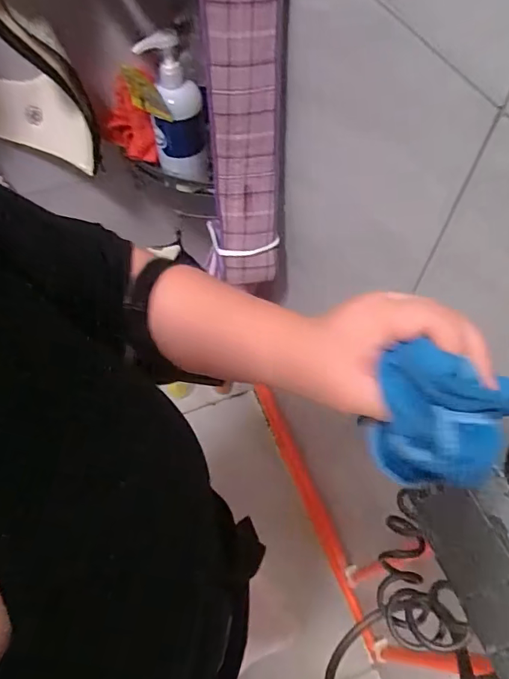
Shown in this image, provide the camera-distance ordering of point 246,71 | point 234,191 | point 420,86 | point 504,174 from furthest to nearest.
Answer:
point 234,191 > point 246,71 > point 420,86 > point 504,174

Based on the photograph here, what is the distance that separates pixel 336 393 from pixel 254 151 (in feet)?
1.42

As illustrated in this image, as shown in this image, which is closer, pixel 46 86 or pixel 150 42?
pixel 150 42

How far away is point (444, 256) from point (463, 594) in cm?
25.2

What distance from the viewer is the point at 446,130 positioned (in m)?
0.42

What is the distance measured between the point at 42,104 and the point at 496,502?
0.74 meters

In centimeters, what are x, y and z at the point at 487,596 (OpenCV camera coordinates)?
(12.3, 13.6, 25.0)

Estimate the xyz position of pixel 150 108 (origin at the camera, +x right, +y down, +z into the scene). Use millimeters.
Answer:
(-141, -314, 645)

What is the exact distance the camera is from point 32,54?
22.26 inches

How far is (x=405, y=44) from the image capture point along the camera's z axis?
1.188 feet

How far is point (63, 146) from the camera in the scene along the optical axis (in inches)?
28.47

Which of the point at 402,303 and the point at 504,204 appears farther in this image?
the point at 504,204

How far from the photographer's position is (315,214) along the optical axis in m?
0.63

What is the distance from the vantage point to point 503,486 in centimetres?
26.8

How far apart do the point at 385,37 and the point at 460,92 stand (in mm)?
76

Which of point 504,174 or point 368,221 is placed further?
point 368,221

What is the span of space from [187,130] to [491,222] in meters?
0.45

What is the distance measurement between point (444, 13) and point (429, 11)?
0.01m

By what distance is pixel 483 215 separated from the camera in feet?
1.17

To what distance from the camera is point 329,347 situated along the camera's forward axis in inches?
11.09

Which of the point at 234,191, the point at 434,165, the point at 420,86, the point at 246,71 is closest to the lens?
the point at 420,86

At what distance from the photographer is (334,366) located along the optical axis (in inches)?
11.12

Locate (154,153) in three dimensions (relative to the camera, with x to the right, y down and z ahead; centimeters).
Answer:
(-14.8, -27.6, 70.2)
